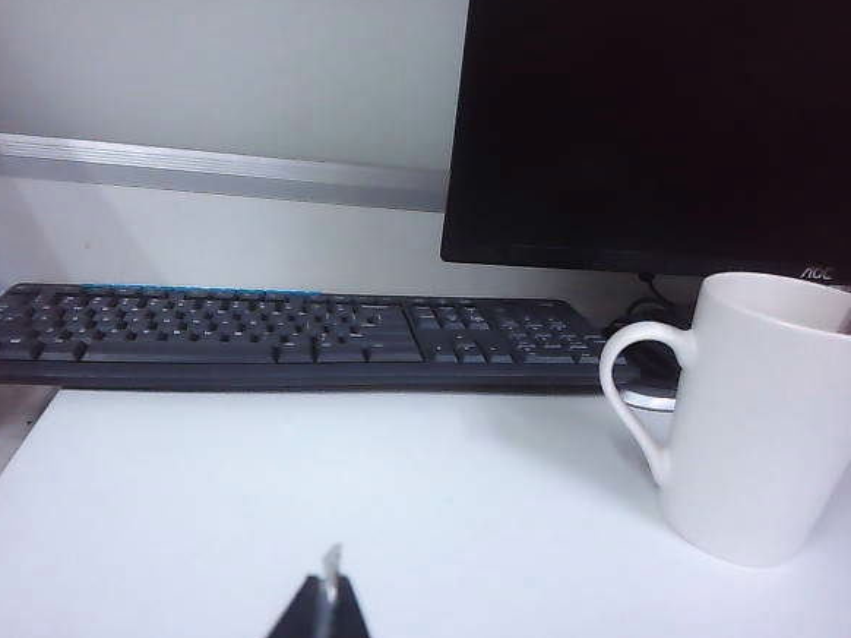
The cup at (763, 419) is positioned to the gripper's right.
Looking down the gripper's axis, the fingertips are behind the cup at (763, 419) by 0.169 m.
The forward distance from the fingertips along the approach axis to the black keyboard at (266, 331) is 0.321 m.
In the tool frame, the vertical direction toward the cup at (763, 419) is down.
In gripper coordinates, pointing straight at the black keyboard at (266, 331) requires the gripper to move down.
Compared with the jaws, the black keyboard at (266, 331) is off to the left.
